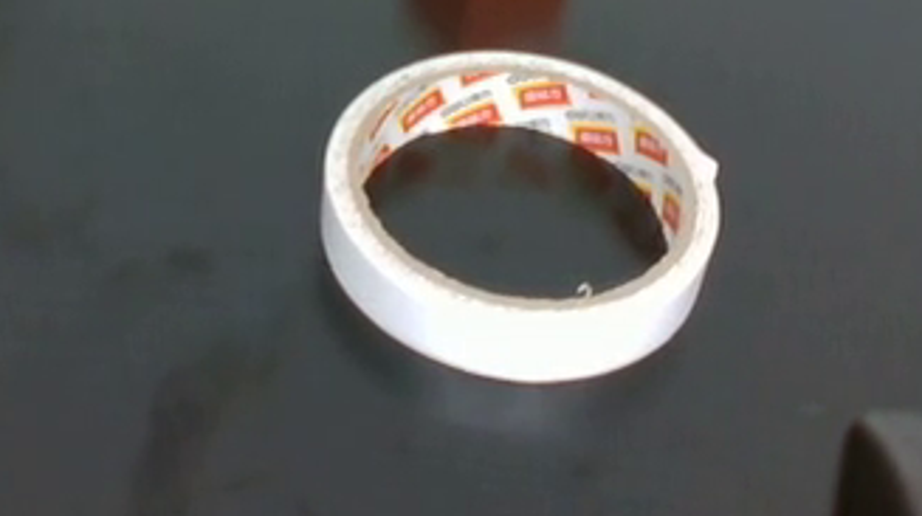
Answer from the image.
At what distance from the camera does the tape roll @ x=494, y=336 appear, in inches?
14.9
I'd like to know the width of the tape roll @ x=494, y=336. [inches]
3.6
